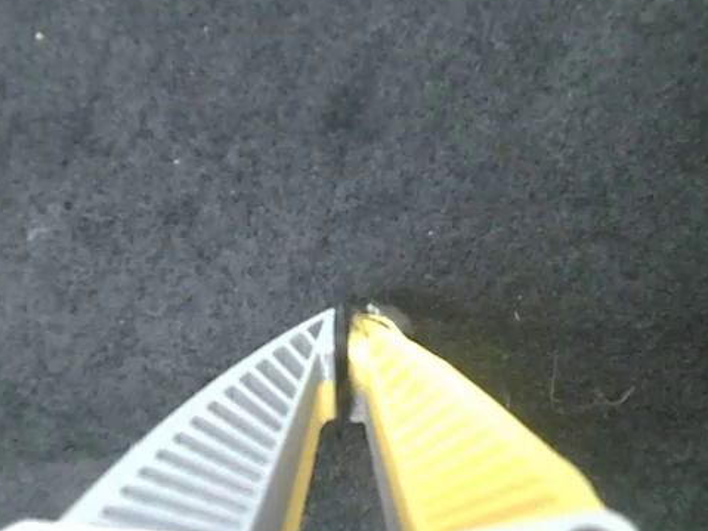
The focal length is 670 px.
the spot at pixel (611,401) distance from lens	12.5 cm
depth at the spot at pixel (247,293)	12.7 cm
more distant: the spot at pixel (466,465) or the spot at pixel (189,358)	The spot at pixel (189,358)
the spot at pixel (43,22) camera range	12.0 cm
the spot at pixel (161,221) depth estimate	12.6 cm
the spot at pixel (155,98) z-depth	12.1 cm
